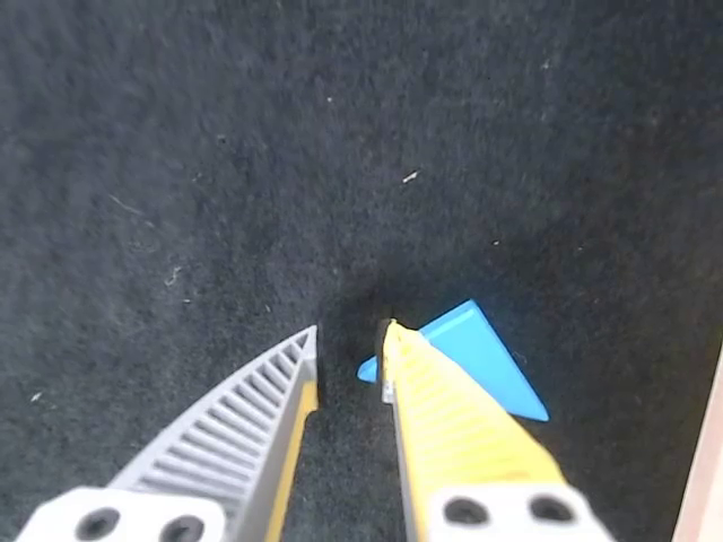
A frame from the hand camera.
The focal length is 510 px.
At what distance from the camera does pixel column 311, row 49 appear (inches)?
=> approx. 4.9 in
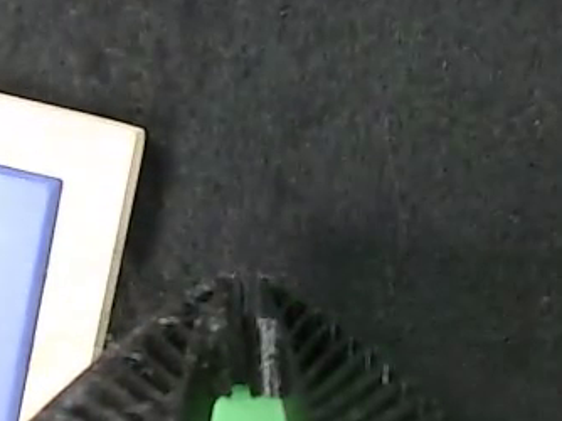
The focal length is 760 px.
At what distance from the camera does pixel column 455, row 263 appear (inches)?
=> approx. 5.3 in
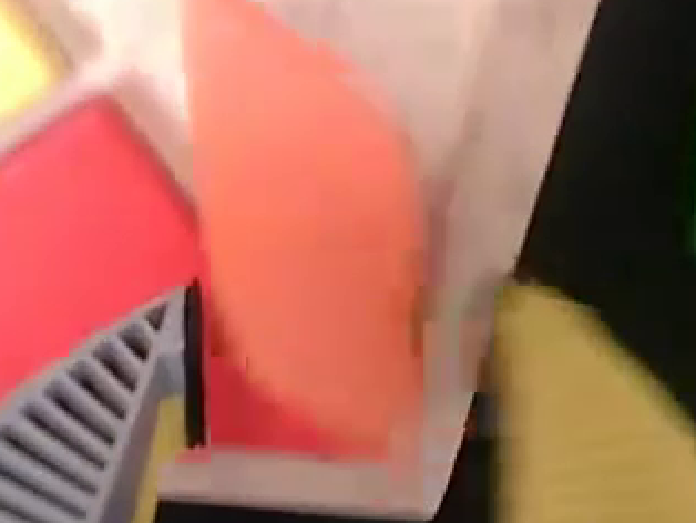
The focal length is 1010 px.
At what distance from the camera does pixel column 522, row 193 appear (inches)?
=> approx. 5.6 in
